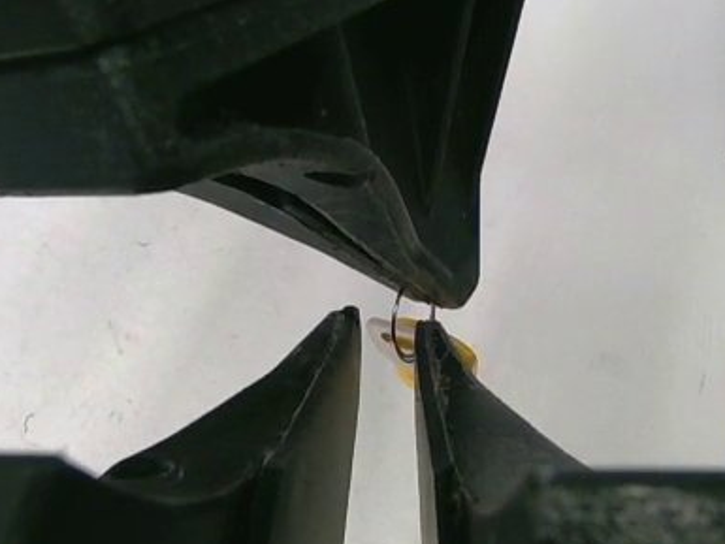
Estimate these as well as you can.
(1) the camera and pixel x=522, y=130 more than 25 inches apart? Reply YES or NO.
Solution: NO
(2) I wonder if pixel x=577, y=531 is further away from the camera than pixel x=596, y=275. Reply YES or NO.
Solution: NO
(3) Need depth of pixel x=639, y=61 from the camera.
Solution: 16.9 inches
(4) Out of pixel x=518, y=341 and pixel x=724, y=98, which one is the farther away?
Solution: pixel x=724, y=98
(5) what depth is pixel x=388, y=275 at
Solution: 5.8 inches
